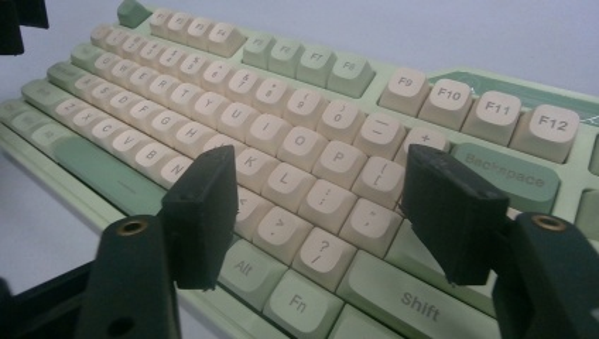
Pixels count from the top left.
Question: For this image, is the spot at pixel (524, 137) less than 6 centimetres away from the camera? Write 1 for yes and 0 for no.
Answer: 0

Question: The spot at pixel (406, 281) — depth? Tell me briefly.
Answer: Maybe 9.8 centimetres.

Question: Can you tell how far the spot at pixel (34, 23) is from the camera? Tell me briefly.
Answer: Somewhere near 18.2 centimetres.

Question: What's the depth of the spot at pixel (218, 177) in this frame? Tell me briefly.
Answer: 7.9 centimetres from the camera.

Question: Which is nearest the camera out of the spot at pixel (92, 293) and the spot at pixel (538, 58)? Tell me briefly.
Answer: The spot at pixel (92, 293) sits closer.

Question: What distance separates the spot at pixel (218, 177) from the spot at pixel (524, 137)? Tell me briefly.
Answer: I'd say 11.4 centimetres.

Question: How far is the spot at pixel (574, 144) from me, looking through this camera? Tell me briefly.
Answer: 11.6 centimetres from the camera.

